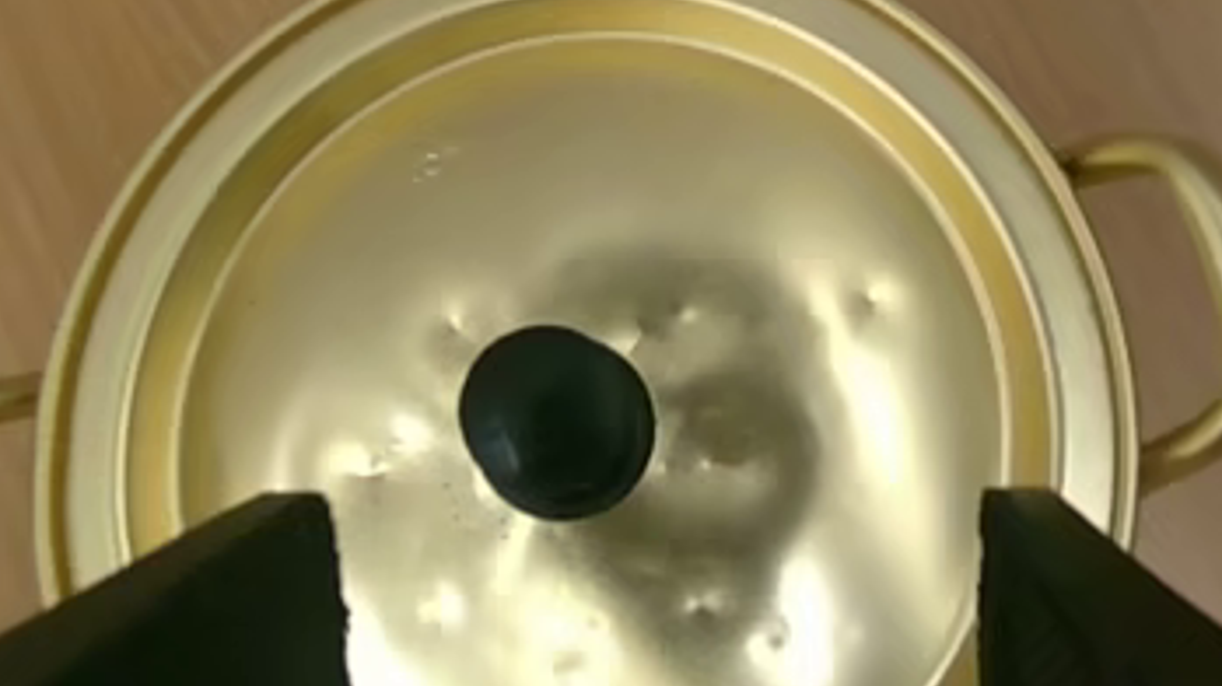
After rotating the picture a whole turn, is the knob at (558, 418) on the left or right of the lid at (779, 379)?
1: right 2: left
2
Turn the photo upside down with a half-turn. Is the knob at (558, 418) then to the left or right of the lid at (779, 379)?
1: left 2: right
2
